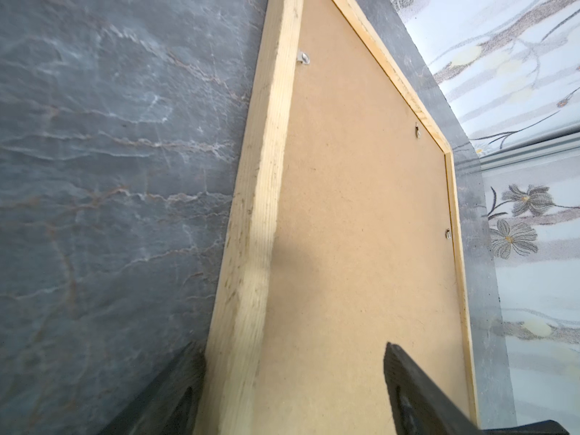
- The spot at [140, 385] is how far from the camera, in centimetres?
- About 8.5 cm.
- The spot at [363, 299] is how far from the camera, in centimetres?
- About 17.0 cm.
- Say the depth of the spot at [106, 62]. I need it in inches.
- About 3.6 in.
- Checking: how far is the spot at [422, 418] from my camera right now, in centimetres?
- About 6.6 cm.
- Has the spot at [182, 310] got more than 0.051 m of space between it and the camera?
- Yes.
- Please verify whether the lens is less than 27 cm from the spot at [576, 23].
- No.
